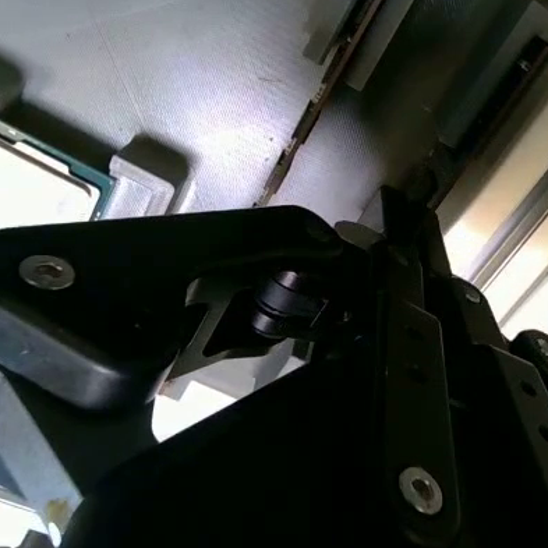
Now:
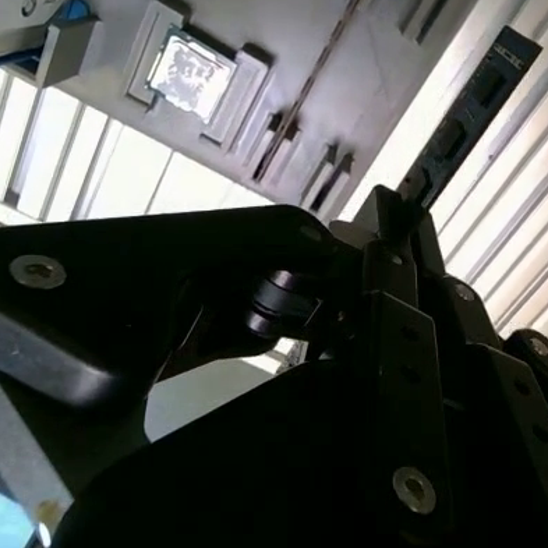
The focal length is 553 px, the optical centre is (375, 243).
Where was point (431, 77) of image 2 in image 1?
[481, 189]
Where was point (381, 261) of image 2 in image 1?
on the gripper
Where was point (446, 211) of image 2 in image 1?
hidden
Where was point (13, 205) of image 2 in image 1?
out of view
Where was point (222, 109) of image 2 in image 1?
hidden
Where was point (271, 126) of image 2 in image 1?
hidden
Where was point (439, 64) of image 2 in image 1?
[497, 169]
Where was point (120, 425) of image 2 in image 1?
on the gripper
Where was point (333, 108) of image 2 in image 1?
hidden
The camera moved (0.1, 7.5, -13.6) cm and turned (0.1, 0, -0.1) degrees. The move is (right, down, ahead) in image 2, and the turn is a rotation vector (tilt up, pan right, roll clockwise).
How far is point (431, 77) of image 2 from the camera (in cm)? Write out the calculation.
Match in image 1: (481, 189)
Lens distortion: small
Without the rotation = (481, 189) rotated by (-0.1, 0, 0.1) degrees = (481, 190)
Parallax in y = 190 − 77 = 113 px
Pixels from centre = 190 − 243 = -53 px
Depth = (focal length × move down − pixels from centre × move ahead) / parallax = (553 × 7.5 − (-53) × (-13.6)) / 113 = (4147.5 − 720.8) / 113 = 3426.7 / 113 = 30.3 cm
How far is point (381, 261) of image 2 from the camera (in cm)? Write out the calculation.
Match in image 1: it moves with the camera, so can't triangulate
Depth ≈ 11.5 cm
